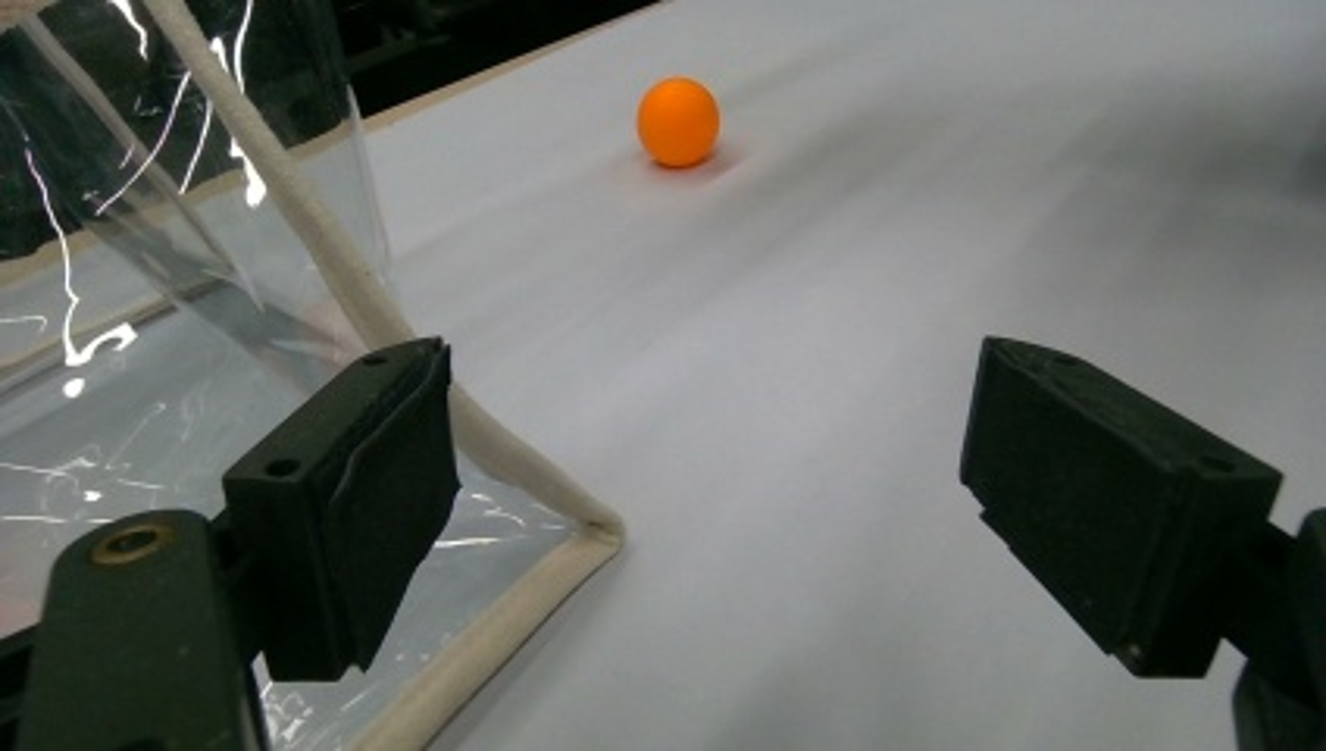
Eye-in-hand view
Q: Test: the table ball width greater than 2 cm? Return a boolean.
A: True
